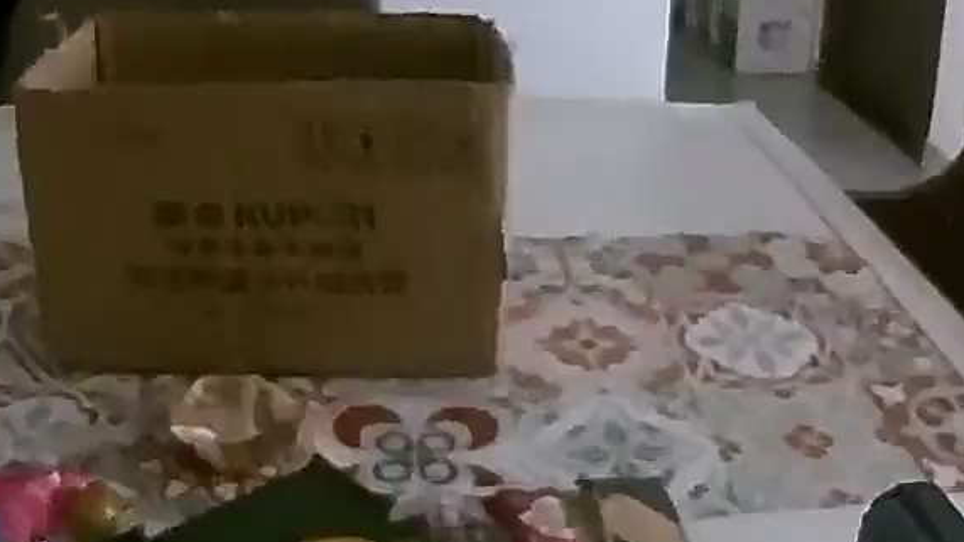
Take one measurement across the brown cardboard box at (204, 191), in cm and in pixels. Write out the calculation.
True span ≈ 22.4 cm
Edge pixels: (24, 188), (503, 197)
Span in pixels = √((503 − 24)² + (197 − 188)²) = 479 px
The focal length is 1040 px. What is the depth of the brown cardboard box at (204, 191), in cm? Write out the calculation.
Depth = focal length × true span ÷ span in pixels = 1040 × 22.4 ÷ 479 = 48.6 cm
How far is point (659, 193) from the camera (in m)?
0.744
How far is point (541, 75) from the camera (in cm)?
173.7
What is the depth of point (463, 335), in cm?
49.8
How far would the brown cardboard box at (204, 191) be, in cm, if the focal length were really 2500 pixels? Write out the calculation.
Depth = focal length × true span ÷ span in pixels = 2500 × 22.4 ÷ 479 = 116.9 cm
